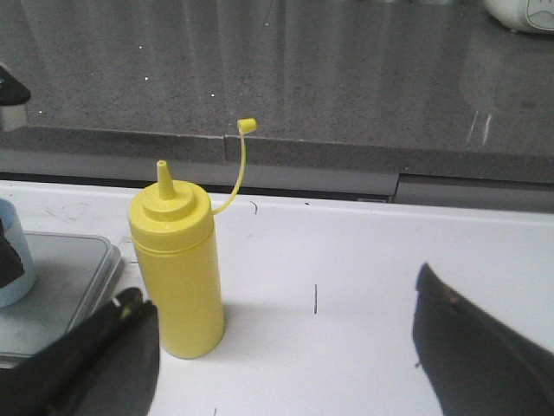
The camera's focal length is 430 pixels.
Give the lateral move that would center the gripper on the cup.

Left 24.3 cm

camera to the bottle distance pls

30.0 cm

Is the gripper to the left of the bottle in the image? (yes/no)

No

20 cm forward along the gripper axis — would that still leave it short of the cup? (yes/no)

Yes

